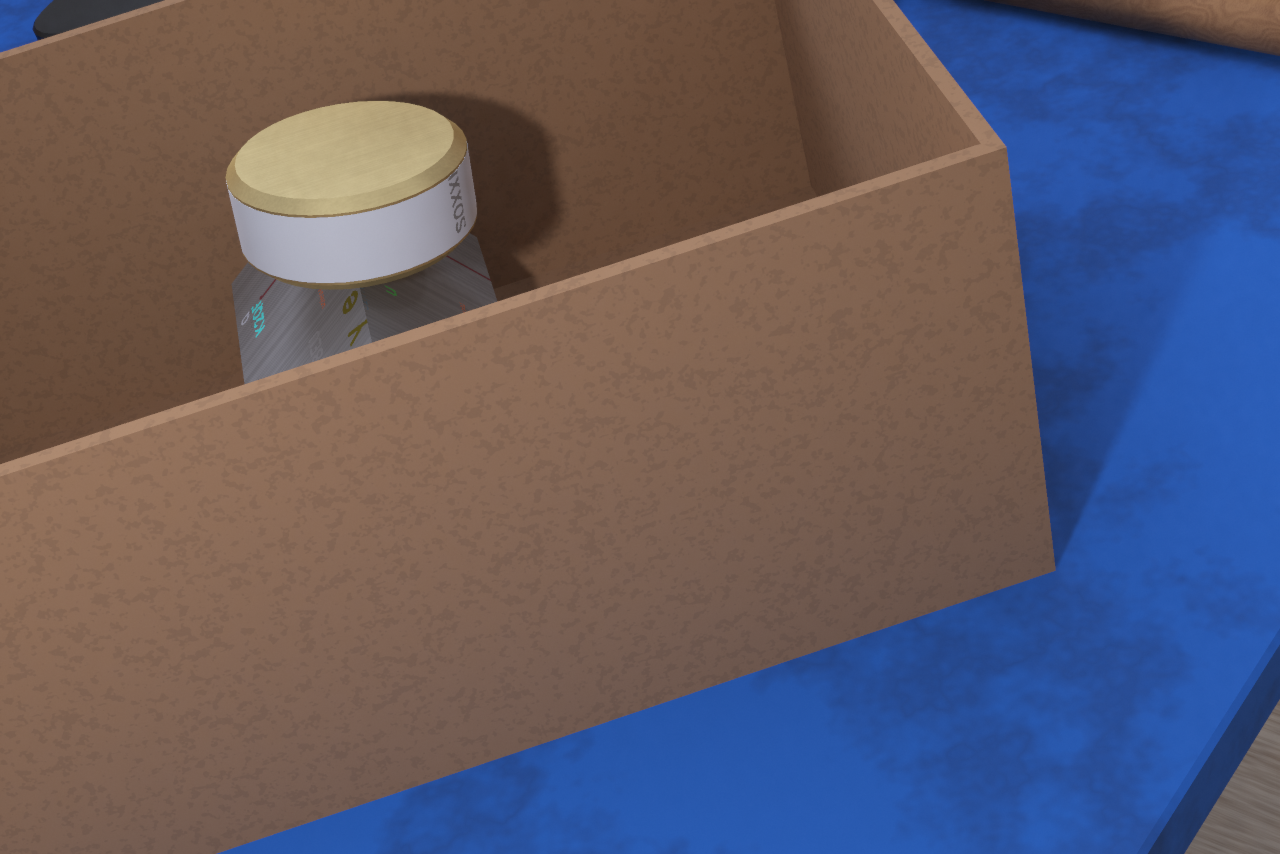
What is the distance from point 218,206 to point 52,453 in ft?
0.881

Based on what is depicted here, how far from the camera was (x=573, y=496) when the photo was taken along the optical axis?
0.581 meters

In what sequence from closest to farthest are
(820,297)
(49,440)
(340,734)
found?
(820,297)
(340,734)
(49,440)

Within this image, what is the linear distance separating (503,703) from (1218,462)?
0.848 feet

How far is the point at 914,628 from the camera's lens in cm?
64.4

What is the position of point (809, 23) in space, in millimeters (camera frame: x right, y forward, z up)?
(63, 730, 151)

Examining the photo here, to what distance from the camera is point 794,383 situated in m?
0.575

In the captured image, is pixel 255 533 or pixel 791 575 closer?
pixel 255 533

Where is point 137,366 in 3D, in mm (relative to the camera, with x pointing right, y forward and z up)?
(-211, 819, 25)

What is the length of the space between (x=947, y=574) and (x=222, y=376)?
34.6 cm

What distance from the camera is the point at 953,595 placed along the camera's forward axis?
645 millimetres

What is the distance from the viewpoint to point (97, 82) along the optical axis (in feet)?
2.424

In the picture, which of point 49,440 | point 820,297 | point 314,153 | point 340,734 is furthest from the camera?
point 49,440

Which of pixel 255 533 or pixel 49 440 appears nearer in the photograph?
pixel 255 533

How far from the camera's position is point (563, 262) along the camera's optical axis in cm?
83.7

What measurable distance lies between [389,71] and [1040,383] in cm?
27.9

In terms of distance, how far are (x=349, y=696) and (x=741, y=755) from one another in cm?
12.5

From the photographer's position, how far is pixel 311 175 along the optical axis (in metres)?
0.666

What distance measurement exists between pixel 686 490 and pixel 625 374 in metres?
0.050

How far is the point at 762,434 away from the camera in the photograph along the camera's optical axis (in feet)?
1.915

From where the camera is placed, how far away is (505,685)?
2.041ft

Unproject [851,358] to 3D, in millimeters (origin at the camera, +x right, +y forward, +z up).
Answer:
(62, 574, 20)

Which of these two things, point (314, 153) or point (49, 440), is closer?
point (314, 153)
